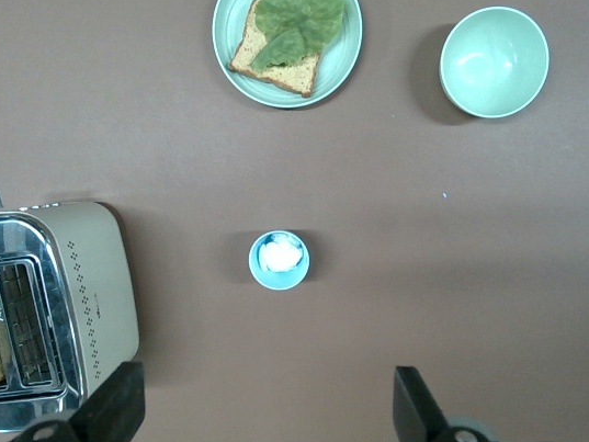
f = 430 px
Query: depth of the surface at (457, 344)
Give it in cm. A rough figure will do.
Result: 63 centimetres.
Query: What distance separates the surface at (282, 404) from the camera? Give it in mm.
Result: 653 millimetres.
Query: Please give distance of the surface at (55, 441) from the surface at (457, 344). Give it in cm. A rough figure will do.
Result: 63 centimetres.
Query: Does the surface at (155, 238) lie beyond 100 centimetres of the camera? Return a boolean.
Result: False
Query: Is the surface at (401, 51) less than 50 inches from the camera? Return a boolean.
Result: True
